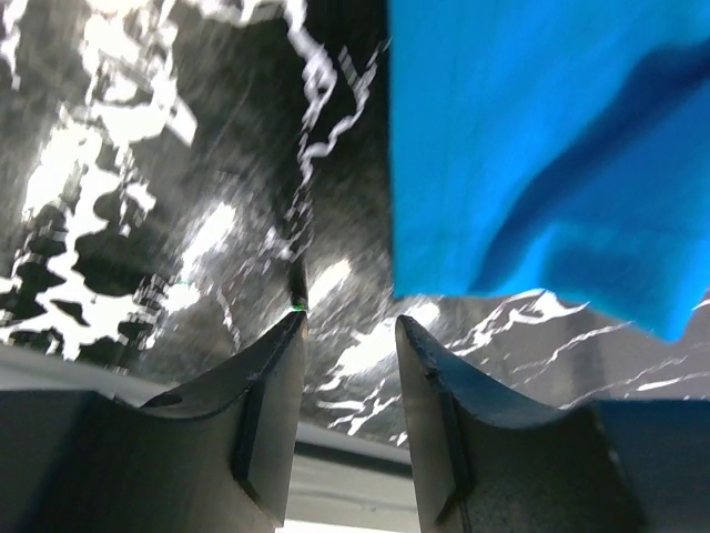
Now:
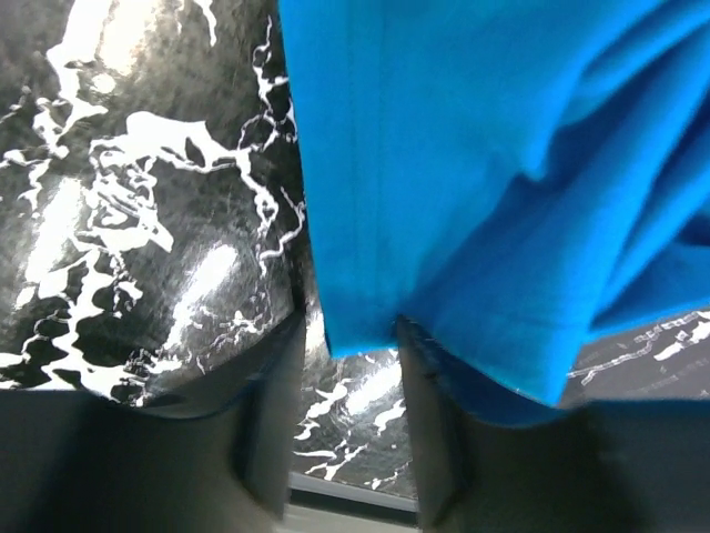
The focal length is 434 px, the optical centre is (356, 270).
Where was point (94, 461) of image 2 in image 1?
on the gripper
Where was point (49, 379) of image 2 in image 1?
[45, 311]
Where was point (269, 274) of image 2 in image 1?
[313, 180]
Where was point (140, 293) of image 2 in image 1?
[152, 202]
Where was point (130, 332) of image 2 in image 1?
[140, 253]
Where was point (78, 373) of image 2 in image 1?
[79, 306]
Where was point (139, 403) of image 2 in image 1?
[149, 344]
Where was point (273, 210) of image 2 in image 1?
[328, 85]
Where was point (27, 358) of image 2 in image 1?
[18, 284]
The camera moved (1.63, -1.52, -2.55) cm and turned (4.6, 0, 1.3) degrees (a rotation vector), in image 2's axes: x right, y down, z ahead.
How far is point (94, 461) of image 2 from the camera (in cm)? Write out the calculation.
In image 1: it moves with the camera, so can't triangulate
Depth ≈ 3.5 cm
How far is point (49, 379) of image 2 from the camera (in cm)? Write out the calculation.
In image 1: (45, 311)
Lens distortion: small
Corrected for the turn = (45, 311) rotated by (-4.6, 0, -1.3) degrees = (43, 354)
Disparity in y = 354 − 379 = -25 px
Pixels from centre = 354 − 270 = 84 px
Depth = (focal length × move down − pixels from centre × move ahead) ÷ disparity = (434 × (-1.52) − 84 × (-2.55)) ÷ (-25) = (-659.68 − (-214.2)) ÷ (-25) = -445.48 ÷ (-25) = 17.8 cm
